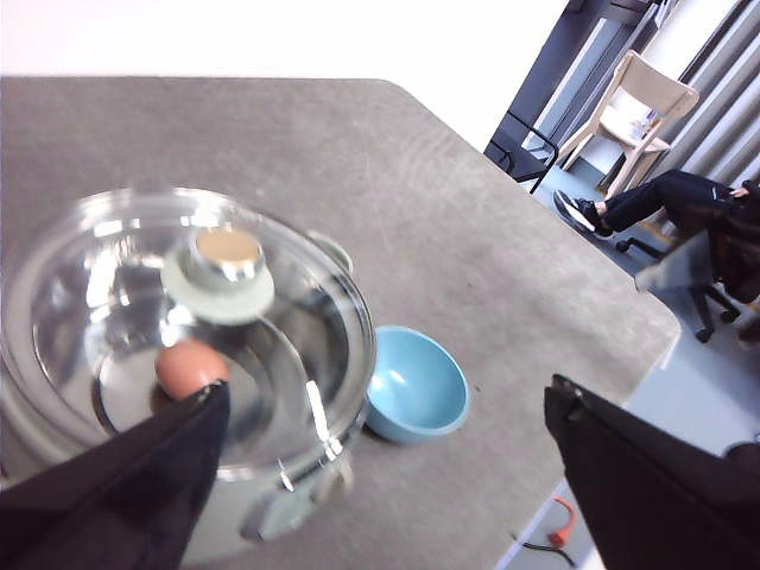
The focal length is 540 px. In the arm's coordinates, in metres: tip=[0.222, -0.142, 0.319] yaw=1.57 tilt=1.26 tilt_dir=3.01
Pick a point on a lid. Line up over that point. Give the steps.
Lid: at (133, 273)
Where the gripper would land: below the image
Offset right in the image: about -0.126 m
Offset up in the image: about 0.243 m
Image right, in the arm's axes = (cos(yaw), sin(yaw)) = (cos(1.57), sin(1.57)) = (0.001, 1.000)
Image up, in the arm's axes = (-sin(yaw), cos(yaw)) = (-1.000, 0.001)
Move = offset right * image right + offset up * image up = -0.126 * (0.001, 1.000) + 0.243 * (-1.000, 0.001) = (-0.243, -0.126) m
New position = tip + move = (0.222, -0.142) + (-0.243, -0.126) = (-0.021, -0.268) m
Length of the move = sqrt((-0.243)^2 + (-0.126)^2) = 0.274 m
Lined up to begin with (within 0.02 m)? 0.274 >= 0.02, so no
